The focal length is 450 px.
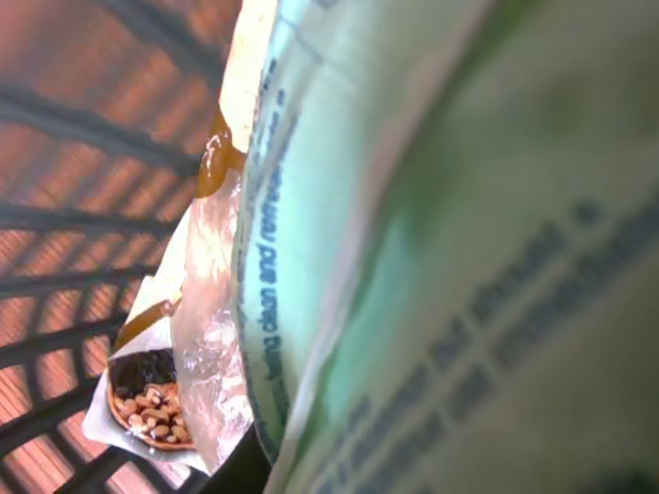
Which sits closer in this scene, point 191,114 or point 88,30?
point 88,30

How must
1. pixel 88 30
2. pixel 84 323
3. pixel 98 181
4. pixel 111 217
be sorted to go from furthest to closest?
1. pixel 84 323
2. pixel 111 217
3. pixel 98 181
4. pixel 88 30

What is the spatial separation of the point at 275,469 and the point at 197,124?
13.8 centimetres

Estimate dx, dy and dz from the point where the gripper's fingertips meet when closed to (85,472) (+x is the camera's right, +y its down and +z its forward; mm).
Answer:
(-104, 60, 92)

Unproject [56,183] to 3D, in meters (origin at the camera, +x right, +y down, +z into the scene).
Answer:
(-0.084, -0.020, 0.141)

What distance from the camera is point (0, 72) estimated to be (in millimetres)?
103

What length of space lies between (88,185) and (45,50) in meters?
0.055

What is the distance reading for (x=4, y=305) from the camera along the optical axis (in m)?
0.165

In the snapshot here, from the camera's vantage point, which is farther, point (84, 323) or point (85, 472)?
point (84, 323)

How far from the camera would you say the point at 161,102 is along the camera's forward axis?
14.6cm

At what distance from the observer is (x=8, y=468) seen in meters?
0.170

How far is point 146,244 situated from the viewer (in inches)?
8.14

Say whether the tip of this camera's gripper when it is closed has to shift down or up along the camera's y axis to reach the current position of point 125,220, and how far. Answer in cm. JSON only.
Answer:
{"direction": "up", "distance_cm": 4.5}

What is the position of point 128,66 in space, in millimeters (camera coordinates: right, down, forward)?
(-56, -50, 126)

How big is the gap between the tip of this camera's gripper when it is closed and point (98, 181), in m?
0.115

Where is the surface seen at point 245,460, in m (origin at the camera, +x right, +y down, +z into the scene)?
(-0.012, 0.030, 0.063)

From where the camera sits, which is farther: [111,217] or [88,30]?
[111,217]

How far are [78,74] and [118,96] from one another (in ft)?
0.051

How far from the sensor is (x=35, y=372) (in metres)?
0.186

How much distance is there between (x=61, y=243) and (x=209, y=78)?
8.0cm

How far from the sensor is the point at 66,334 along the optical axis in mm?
202

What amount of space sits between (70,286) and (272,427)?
0.152 meters

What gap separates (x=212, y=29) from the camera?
0.450 ft

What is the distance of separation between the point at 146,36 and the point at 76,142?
3.8 centimetres

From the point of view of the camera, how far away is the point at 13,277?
0.519 feet

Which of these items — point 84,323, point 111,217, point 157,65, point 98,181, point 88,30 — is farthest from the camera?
point 84,323
